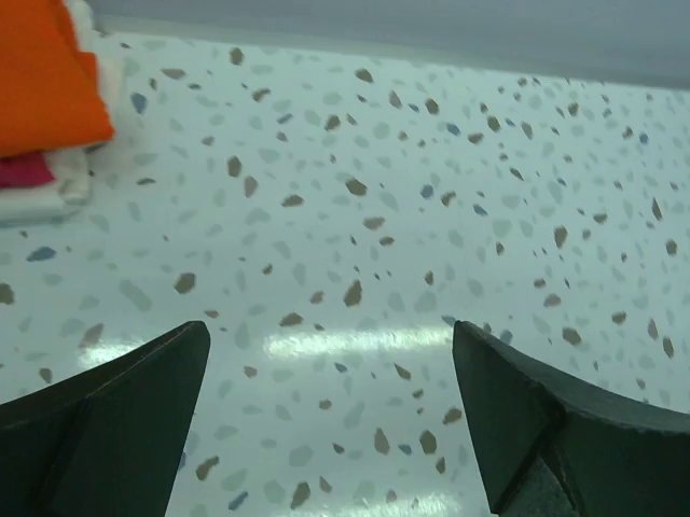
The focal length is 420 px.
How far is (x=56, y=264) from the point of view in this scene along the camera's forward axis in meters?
0.32

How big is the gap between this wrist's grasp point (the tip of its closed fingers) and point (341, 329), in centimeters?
21.2

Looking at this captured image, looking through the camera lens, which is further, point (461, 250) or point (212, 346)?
point (461, 250)

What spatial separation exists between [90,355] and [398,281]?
25.3 cm

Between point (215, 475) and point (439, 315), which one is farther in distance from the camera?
point (439, 315)

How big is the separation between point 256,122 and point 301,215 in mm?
101

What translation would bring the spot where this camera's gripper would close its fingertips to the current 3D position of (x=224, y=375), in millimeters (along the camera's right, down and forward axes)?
(-92, 65, 180)

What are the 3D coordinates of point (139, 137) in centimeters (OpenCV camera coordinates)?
(-18.6, -10.9, 36.5)

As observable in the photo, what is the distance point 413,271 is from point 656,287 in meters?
0.27

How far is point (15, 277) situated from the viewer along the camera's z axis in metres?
0.32

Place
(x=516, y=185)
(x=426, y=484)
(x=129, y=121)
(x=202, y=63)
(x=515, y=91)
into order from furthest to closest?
(x=515, y=91) > (x=516, y=185) > (x=202, y=63) > (x=129, y=121) > (x=426, y=484)

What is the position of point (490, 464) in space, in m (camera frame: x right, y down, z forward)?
(0.036, 0.054, 0.110)

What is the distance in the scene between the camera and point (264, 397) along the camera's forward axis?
0.33 m

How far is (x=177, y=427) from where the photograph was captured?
0.12 meters

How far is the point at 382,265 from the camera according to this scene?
1.249ft

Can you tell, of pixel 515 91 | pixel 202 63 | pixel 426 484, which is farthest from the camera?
pixel 515 91

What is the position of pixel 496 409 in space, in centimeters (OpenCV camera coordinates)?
(3.6, 3.7, 10.5)

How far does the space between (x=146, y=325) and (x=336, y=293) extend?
154mm

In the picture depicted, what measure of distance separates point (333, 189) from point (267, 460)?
0.773 feet

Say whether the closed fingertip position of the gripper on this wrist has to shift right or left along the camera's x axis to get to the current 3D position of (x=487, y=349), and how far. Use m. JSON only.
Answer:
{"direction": "right", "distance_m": 0.045}

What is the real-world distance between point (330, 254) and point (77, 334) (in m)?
0.21

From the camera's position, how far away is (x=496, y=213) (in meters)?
0.42

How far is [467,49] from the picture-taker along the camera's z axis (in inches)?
18.12

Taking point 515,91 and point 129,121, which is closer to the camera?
point 129,121

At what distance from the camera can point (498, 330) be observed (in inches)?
15.29

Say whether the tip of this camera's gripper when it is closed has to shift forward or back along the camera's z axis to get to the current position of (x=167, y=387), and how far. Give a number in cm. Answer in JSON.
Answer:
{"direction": "back", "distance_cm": 3.5}

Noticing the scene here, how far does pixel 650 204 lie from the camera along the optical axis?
0.47 metres
